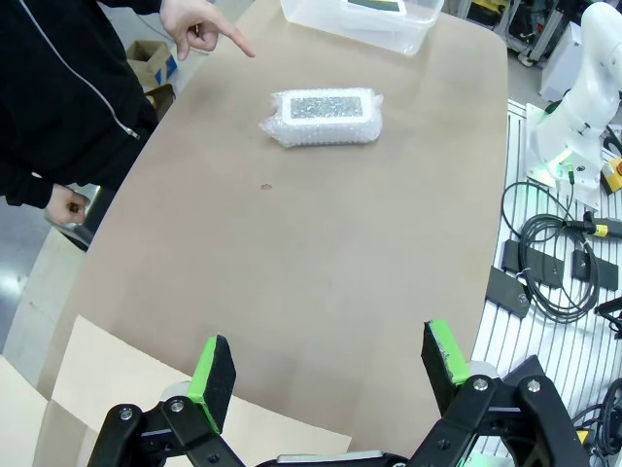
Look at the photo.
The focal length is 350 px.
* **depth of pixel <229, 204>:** 515 mm
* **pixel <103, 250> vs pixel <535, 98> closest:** pixel <103, 250>
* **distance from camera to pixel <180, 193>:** 524 mm
